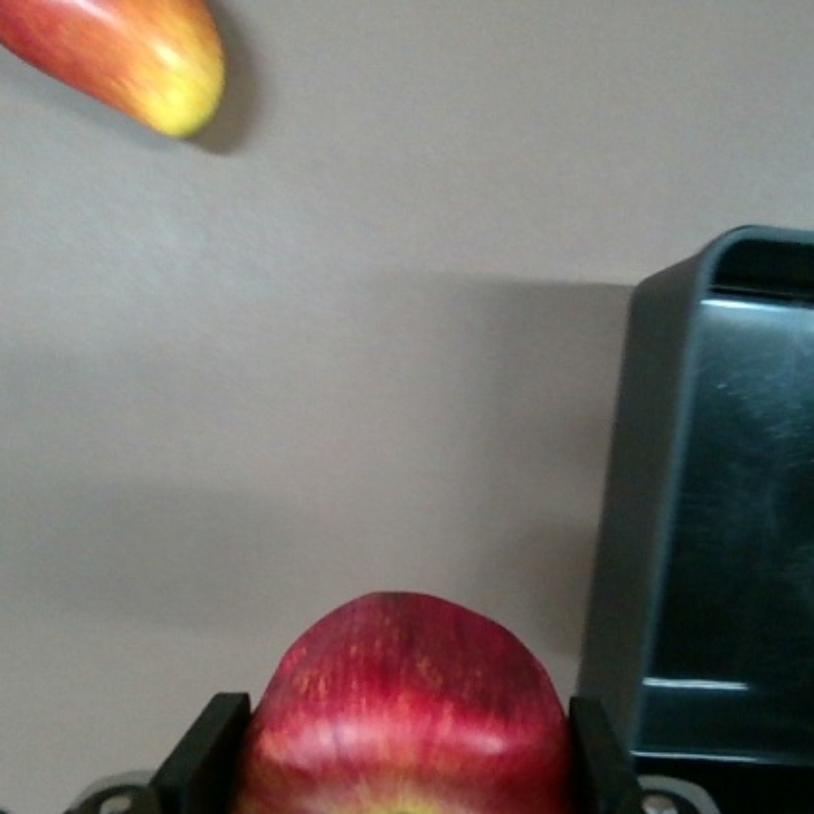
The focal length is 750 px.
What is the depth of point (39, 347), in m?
0.36
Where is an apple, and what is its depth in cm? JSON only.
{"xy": [403, 797], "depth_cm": 12.3}
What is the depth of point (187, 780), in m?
0.12
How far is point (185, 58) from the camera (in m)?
0.29
